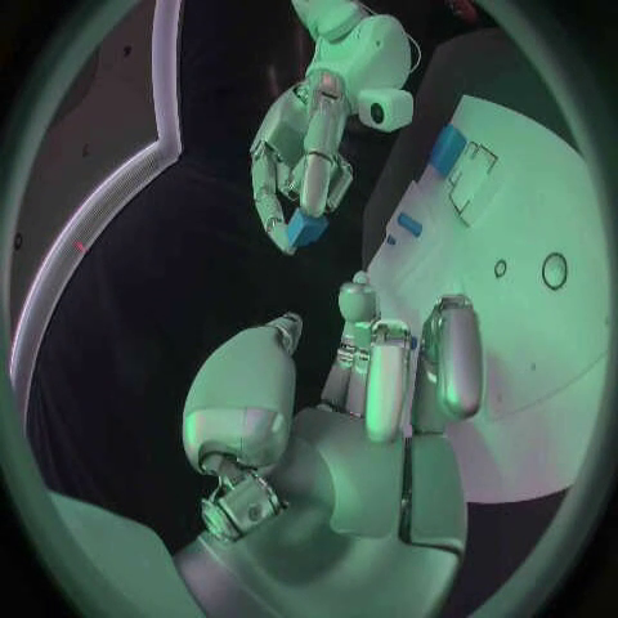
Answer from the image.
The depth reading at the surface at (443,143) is 6.2 inches.
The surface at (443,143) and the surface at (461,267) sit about 5.9 inches from each other.
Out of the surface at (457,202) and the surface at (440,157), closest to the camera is the surface at (457,202).
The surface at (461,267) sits 5.6 inches from the camera.
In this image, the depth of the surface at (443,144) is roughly 6.1 inches.
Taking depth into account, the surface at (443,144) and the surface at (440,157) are 0.6 inches apart.
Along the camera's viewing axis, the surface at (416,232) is 8.5 inches out.
